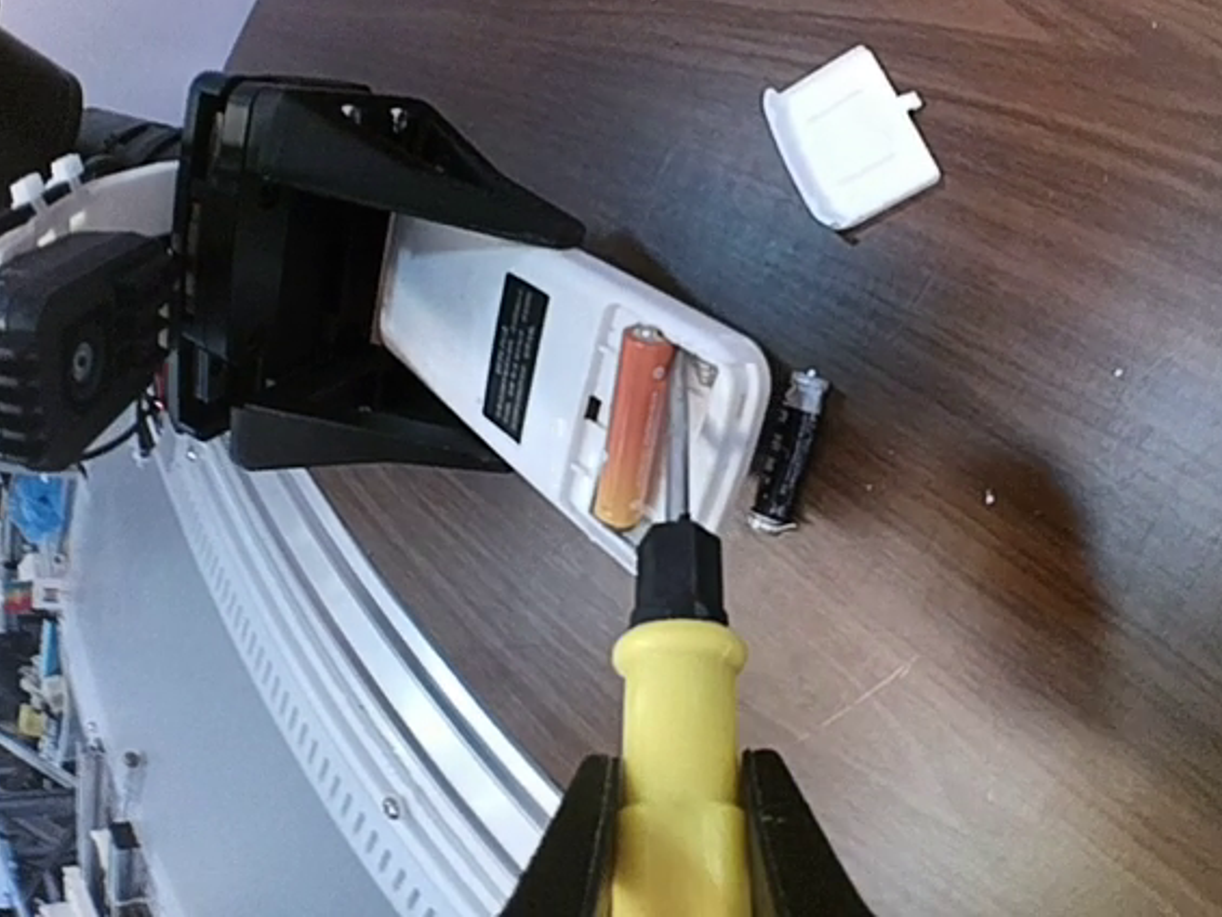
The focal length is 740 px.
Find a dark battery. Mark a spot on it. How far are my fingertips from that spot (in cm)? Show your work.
Where the fingertips would meet: at (680, 786), depth: about 9.2 cm
Dark battery: at (786, 446), depth: about 18.3 cm
Forward = object depth - fingertip depth = 18.3 - 9.2 = 9.1 cm
Right of the fingertips: about 2.8 cm
Down from the fingertips: about -4.1 cm
Straight-line distance = sqrt(forward^2 + right^2 + down^2) = sqrt(9.1^2 + 2.8^2 + (-4.1)^2) = 10.4 cm
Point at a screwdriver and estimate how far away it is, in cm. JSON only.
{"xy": [678, 690], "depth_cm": 8.8}
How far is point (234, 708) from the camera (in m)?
0.348
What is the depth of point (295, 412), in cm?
17.2
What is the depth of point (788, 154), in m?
0.195
